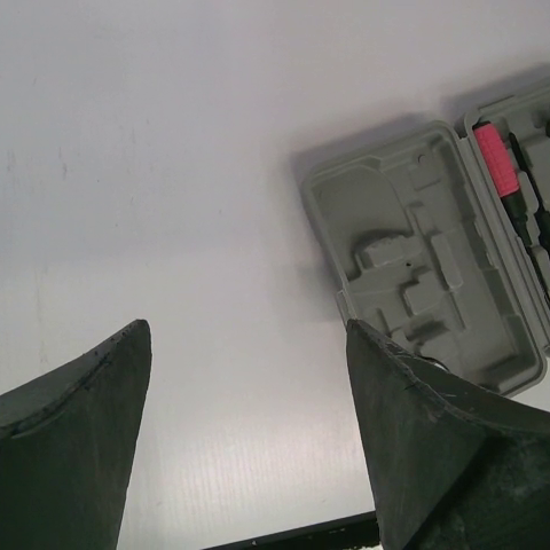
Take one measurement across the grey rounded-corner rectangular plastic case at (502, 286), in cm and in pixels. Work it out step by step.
True size ≈ 19.7 cm
Endpoints: (440, 122), (538, 380)
Size in the image = sqrt((538 - 440)^2 + (380 - 122)^2) = 276 px
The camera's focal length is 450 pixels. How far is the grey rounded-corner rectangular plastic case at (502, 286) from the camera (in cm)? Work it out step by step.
Distance from the camera = focal length * true size / size in the image = 450 * 19.7 / 276 = 32.1 cm
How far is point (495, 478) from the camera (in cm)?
5.9
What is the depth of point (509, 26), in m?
0.356
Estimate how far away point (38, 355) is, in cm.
28.5
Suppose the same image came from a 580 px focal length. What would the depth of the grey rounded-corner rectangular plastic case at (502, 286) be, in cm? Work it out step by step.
Distance from the camera = focal length * true size / size in the image = 580 * 19.7 / 276 = 41.4 cm
